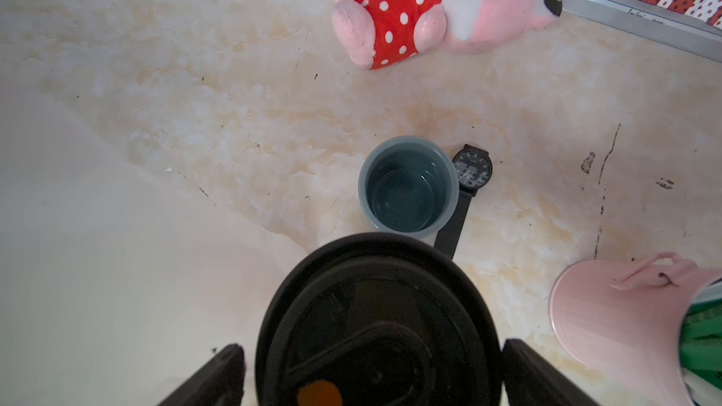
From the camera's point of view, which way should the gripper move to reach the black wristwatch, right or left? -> right
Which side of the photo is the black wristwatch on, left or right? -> right
